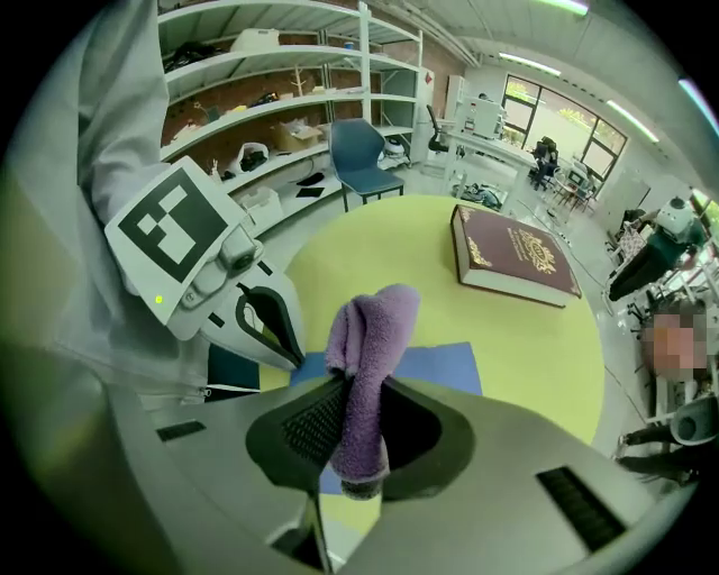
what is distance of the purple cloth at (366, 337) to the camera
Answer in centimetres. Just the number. 10.7
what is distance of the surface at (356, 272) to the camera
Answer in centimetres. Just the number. 25.0
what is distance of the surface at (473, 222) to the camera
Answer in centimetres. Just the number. 23.7
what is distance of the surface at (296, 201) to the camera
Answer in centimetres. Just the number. 143.6
